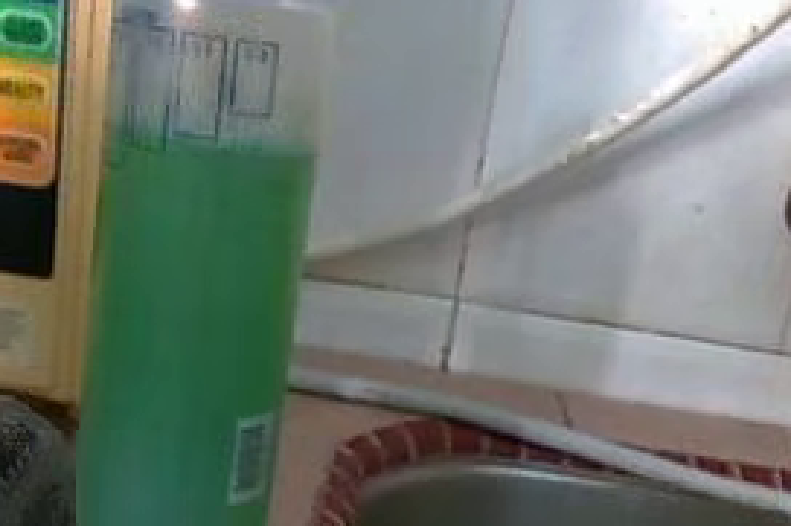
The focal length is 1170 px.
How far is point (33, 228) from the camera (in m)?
0.392
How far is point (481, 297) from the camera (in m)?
0.578
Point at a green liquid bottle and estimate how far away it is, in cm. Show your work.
Position in the image: (222, 56)
Endpoints: (99, 207), (307, 225)
Span in the image = √((307 − 99)² + (225 − 207)²) = 209 px
Real span ≈ 5.6 cm
Depth = focal length × real span ÷ span in the image = 1170 × 5.6 ÷ 209 = 31.3 cm
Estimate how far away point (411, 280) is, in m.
0.577
